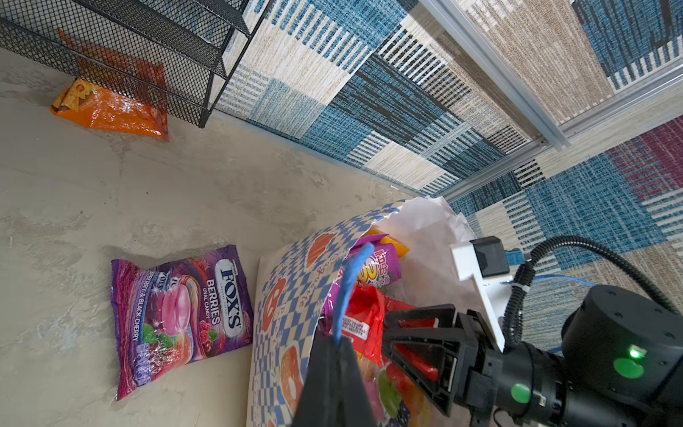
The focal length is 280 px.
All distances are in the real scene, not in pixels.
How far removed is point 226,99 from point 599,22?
703 mm

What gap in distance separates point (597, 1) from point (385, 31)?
13.98 inches

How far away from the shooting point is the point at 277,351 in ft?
0.829

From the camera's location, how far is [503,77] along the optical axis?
0.516 m

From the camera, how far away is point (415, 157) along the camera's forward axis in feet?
2.631

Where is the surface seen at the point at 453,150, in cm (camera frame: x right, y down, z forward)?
(31.4, -16.9, 79.5)

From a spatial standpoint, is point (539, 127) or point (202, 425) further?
point (539, 127)

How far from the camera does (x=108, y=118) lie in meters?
0.388

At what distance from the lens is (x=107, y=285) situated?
1.101ft

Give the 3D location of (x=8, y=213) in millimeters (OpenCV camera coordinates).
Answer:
(-365, -1, 301)

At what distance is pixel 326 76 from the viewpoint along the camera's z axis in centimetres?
53.7

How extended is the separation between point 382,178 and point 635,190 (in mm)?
570

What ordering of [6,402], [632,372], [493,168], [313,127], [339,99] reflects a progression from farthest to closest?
[493,168] > [313,127] > [339,99] > [6,402] > [632,372]

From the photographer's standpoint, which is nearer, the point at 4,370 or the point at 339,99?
the point at 4,370

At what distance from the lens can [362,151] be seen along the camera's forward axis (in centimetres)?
74.3

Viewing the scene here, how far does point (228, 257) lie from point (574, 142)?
2.844 feet

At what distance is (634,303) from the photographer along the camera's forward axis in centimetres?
24.0

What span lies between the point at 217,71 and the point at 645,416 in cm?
61.3

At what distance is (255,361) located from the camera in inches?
12.01

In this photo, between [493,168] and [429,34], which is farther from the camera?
[493,168]

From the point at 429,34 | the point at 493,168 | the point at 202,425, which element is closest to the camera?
the point at 202,425

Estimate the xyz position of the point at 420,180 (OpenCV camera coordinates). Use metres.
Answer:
(0.250, -0.103, 0.908)

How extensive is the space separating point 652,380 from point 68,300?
20.74 inches
